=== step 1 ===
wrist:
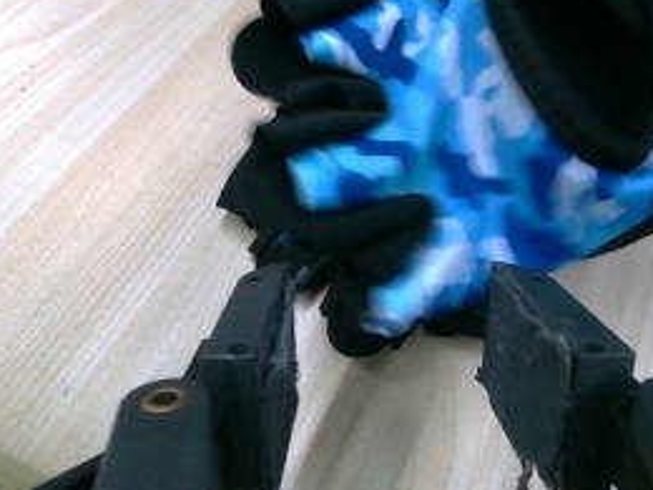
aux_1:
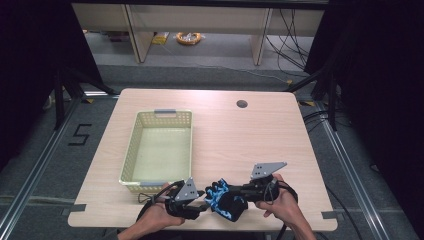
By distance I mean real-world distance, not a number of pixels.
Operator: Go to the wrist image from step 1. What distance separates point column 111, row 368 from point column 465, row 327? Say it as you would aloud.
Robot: nine centimetres
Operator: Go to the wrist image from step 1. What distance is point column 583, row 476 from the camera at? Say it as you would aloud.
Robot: seven centimetres
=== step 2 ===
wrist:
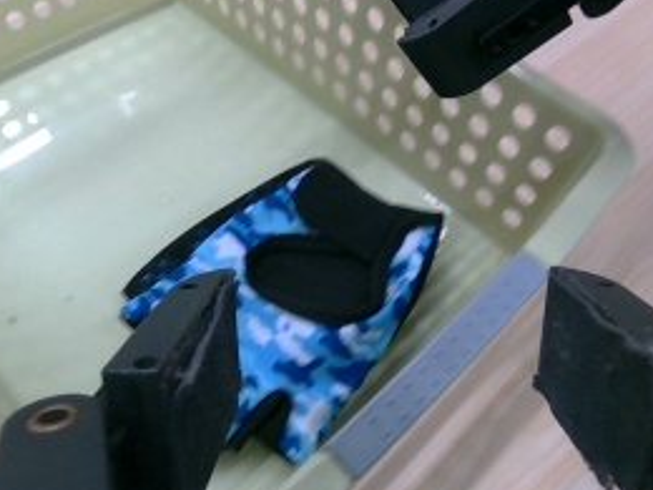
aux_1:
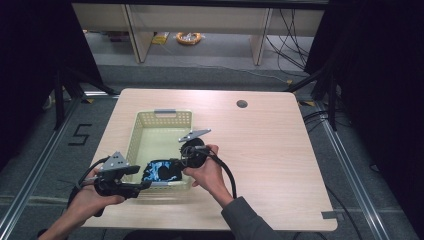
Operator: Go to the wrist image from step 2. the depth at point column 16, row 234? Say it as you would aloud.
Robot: twenty-four centimetres
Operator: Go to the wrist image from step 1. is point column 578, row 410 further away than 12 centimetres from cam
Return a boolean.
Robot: false
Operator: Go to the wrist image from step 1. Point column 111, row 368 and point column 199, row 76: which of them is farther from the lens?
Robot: point column 199, row 76
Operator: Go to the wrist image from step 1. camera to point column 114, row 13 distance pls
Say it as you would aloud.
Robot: twenty-two centimetres
